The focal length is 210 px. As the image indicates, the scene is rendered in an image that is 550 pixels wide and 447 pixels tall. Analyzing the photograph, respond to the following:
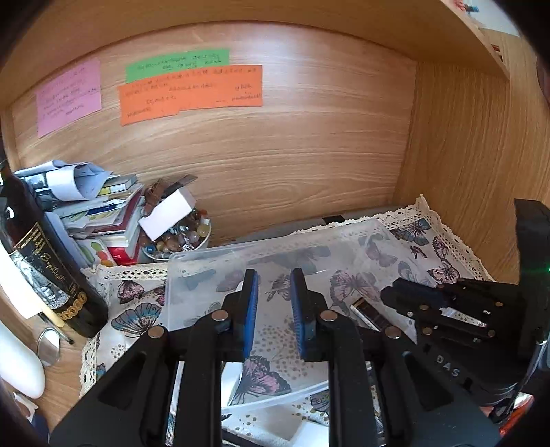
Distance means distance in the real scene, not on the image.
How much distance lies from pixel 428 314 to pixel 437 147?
1.115 ft

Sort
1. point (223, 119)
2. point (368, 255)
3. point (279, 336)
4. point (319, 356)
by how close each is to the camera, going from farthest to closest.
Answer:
point (368, 255) > point (223, 119) > point (279, 336) > point (319, 356)

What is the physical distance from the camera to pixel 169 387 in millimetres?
47

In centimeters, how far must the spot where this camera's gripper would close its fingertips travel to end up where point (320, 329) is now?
6.0

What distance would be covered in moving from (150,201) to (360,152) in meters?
0.36

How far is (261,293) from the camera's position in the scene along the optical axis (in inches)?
9.88

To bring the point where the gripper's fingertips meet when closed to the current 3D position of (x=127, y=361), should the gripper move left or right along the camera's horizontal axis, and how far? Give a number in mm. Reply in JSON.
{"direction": "left", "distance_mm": 50}

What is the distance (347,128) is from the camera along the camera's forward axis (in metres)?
0.33

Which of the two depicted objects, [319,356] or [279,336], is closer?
[319,356]

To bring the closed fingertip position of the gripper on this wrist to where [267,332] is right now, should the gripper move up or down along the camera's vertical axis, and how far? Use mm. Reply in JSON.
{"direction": "down", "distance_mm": 85}

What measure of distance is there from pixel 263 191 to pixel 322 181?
0.361 feet

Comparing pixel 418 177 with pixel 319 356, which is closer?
pixel 319 356

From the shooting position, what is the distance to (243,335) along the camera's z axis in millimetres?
72

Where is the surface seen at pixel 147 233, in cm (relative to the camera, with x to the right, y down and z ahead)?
(-16.6, 1.5, 24.0)

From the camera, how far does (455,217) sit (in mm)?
282

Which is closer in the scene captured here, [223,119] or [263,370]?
[263,370]

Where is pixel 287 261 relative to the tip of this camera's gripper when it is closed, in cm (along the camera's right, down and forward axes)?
(1.7, 2.1, 16.4)

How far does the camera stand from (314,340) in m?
0.07

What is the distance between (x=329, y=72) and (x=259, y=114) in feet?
0.43

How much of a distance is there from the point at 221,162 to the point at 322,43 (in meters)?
0.25

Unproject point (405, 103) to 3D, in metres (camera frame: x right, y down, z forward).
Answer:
(0.262, -0.239, 0.315)

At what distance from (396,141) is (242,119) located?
0.31m

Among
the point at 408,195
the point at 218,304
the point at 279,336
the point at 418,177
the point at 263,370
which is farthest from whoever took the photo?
the point at 408,195

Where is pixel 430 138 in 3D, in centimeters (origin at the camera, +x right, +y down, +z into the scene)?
(30.3, -16.4, 30.5)

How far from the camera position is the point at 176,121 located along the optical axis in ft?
0.81

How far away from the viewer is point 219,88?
23.8cm

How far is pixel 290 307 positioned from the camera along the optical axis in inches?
9.25
